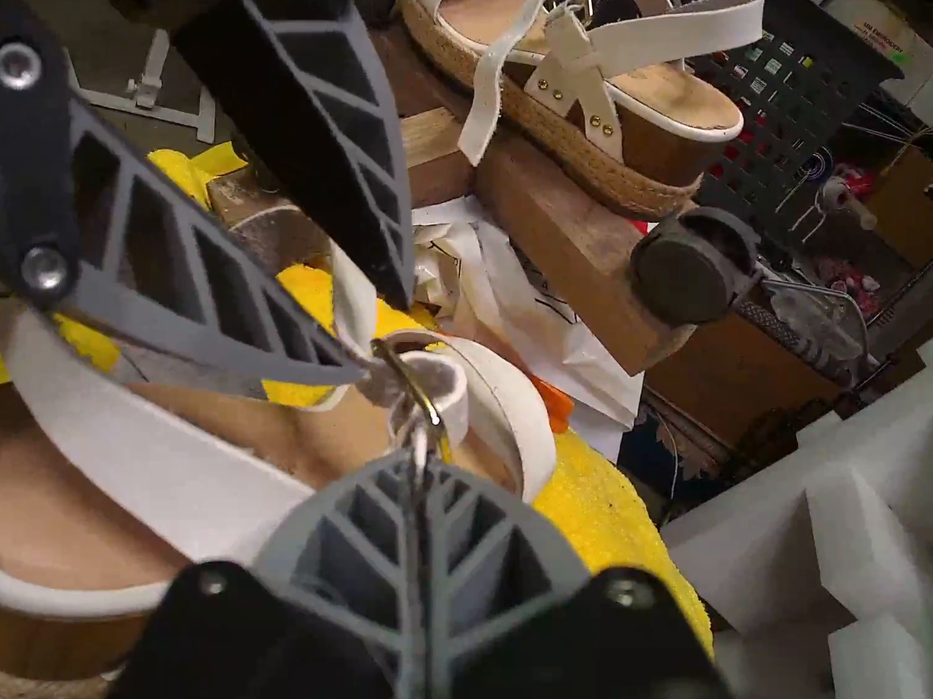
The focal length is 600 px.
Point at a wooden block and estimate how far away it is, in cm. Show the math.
Location: (574, 240)
Edge pixels: (547, 278), (617, 215)
Span in the image = √((617 − 547)² + (278 − 215)²) = 94 px
Actual span ≈ 4.8 cm
Depth = focal length × actual span ÷ span in the image = 600 × 4.8 ÷ 94 = 30.6 cm
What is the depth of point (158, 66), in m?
1.966
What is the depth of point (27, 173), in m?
0.085
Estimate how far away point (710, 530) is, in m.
1.018
